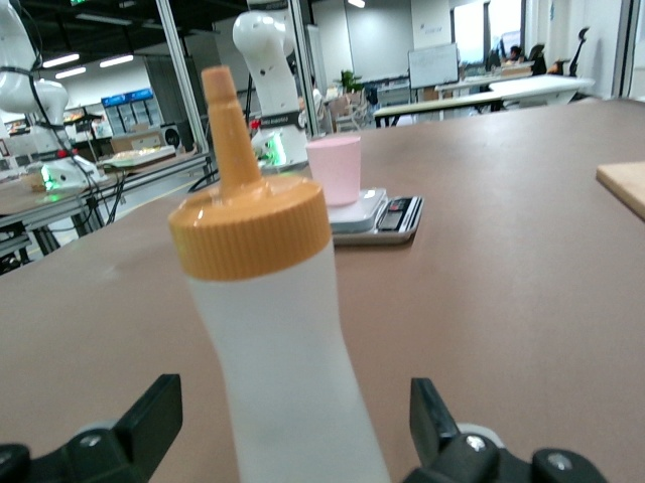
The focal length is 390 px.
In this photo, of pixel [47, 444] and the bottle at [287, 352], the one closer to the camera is the bottle at [287, 352].
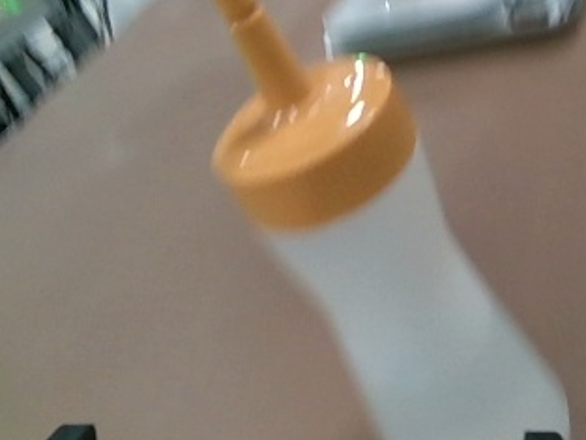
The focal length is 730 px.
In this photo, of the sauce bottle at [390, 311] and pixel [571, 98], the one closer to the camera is the sauce bottle at [390, 311].
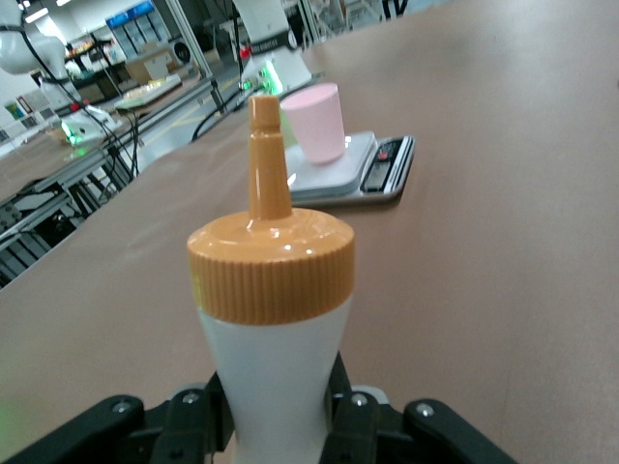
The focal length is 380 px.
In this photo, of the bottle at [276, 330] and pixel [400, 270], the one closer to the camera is the bottle at [276, 330].
